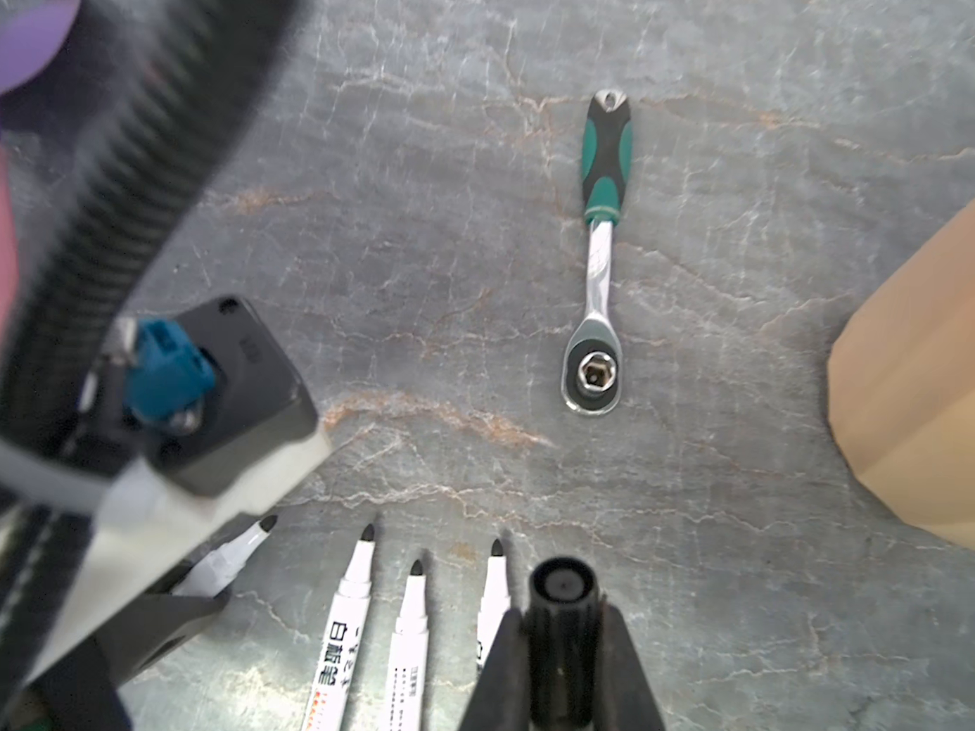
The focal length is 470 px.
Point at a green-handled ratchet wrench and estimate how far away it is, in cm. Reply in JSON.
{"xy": [589, 383], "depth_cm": 20.3}
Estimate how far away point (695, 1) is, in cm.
27.6
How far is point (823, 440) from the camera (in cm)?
21.5
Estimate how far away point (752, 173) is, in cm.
24.8
